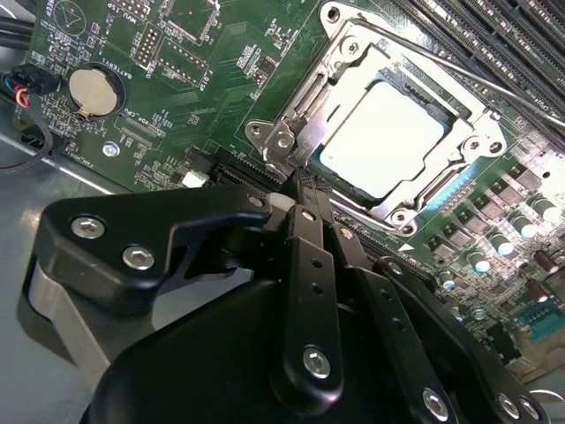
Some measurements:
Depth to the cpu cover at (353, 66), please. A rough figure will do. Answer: Roughly 0.14 meters.
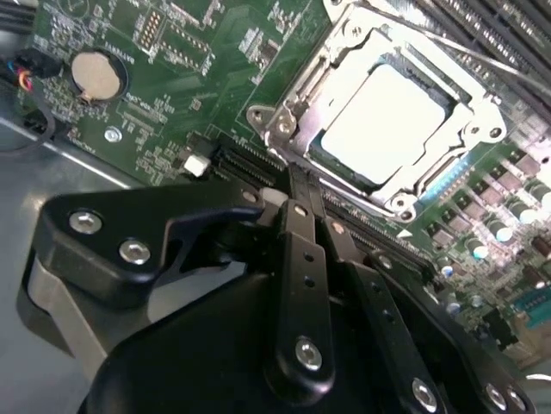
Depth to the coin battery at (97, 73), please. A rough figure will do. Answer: Roughly 0.14 meters.
